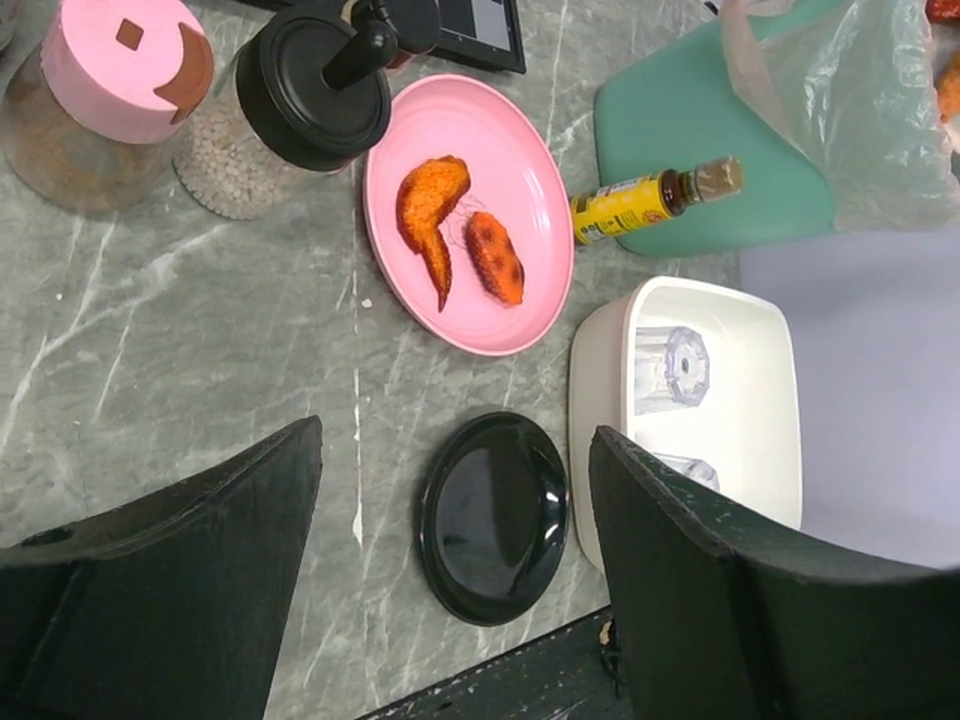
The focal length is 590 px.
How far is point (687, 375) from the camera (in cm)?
47.6
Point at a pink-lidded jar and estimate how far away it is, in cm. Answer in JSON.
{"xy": [98, 104], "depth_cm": 19.5}
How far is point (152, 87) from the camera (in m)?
0.197
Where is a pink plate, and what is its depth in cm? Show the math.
Location: (447, 113)
Edge pixels: (443, 76), (492, 355)
Apparent size = √((492 − 443)² + (355 − 76)²) = 283 px
True size ≈ 19.8 cm
Depth = focal length × true size ÷ apparent size = 590 × 19.8 ÷ 283 = 41.3 cm
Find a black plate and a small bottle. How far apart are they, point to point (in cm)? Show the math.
Black plate: at (495, 503), depth ≈ 43.3 cm
Small bottle: at (638, 203), depth ≈ 45.8 cm
Gap in the image plane ≈ 25.4 cm
Depth gap = 45.8 − 43.3 = 2.5 cm
Straight-line distance = √(gap in the image plane² + depth gap²) = √(25.4² + 2.5²) = 25.5 cm
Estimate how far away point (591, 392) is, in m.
0.472
